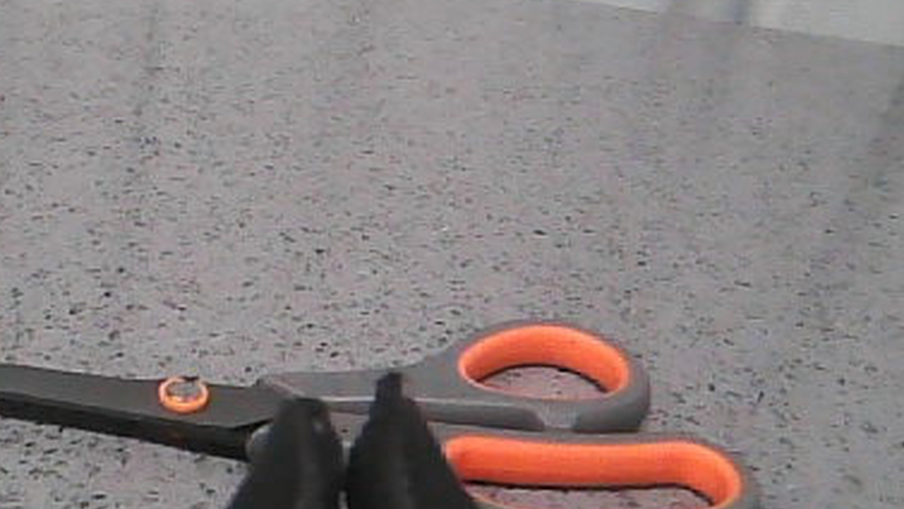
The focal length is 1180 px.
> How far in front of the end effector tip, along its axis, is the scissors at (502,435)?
117 millimeters
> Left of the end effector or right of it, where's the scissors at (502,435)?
right
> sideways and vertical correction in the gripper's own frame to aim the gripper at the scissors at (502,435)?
34 millimeters right and 74 millimeters down
